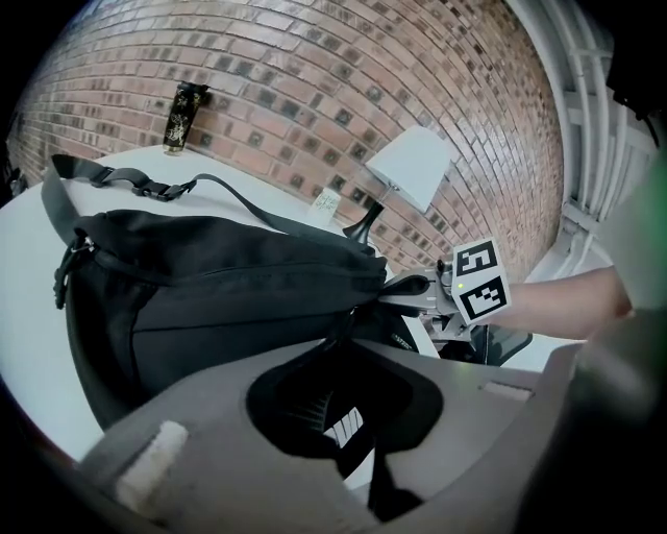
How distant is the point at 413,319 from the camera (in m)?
0.32

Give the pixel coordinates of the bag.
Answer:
(230, 293)

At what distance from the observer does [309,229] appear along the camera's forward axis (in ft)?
1.04

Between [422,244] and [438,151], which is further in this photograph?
[422,244]

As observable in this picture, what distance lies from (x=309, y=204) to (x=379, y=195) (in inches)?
10.01

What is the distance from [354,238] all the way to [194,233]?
418 mm

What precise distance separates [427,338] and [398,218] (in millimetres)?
466

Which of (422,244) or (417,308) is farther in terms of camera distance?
(422,244)

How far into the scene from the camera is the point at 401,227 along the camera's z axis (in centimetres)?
62.7

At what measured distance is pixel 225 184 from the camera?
0.20 metres

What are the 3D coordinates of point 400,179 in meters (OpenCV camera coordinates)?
(0.147, -0.190, 0.316)

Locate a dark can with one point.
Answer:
[182,114]

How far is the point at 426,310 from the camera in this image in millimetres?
197

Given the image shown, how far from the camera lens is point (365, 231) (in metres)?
0.48

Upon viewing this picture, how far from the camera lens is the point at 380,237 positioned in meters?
0.64

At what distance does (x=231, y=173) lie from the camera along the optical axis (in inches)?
13.92

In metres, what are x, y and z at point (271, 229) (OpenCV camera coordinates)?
(-0.113, -0.060, 0.262)

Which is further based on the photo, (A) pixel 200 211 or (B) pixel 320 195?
(B) pixel 320 195

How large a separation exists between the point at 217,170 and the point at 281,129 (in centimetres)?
21.3
